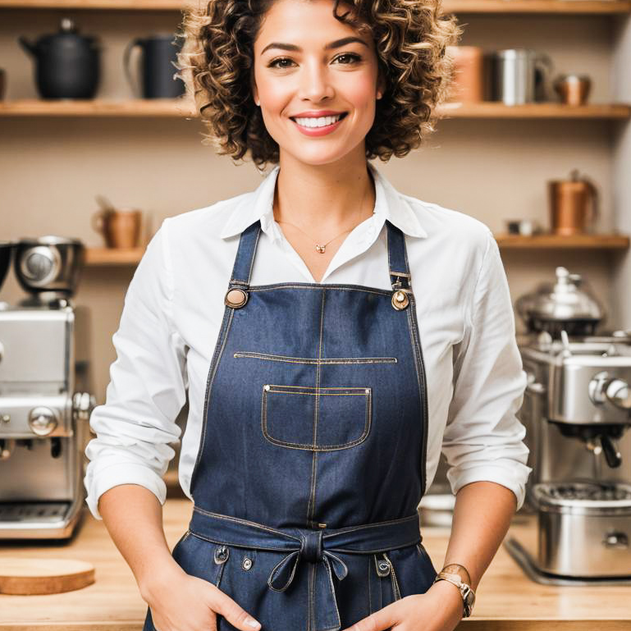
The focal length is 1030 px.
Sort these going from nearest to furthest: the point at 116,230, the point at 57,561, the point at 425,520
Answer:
the point at 57,561, the point at 425,520, the point at 116,230

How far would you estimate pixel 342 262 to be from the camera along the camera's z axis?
1.40m

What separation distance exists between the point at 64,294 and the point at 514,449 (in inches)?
46.7

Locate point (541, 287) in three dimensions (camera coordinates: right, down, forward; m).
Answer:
(0.52, -0.07, 2.41)

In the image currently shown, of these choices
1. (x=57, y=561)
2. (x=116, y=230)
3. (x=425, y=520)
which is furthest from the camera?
(x=116, y=230)

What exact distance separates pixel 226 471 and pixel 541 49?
195 centimetres

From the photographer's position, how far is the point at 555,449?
220 cm

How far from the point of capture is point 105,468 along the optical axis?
1.40 meters

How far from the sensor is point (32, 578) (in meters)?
1.72

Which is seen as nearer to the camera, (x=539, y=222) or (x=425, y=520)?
(x=425, y=520)

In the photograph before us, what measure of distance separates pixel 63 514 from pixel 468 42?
172 centimetres

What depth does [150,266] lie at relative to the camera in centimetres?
143

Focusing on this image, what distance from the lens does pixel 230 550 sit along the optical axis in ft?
4.46

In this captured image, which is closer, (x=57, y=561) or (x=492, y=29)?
(x=57, y=561)

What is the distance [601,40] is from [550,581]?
1665 mm

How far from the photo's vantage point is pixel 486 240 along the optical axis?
1.44 meters

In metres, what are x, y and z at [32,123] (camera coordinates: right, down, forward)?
(-0.79, -0.53, 2.83)

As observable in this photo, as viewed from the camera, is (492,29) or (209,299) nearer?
(209,299)

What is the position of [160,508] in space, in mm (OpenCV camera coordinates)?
(-216, 268, 1425)

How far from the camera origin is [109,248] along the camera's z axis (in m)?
2.69

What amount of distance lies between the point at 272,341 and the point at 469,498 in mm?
354

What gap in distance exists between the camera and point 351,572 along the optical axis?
1339mm

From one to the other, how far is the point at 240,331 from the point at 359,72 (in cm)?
38
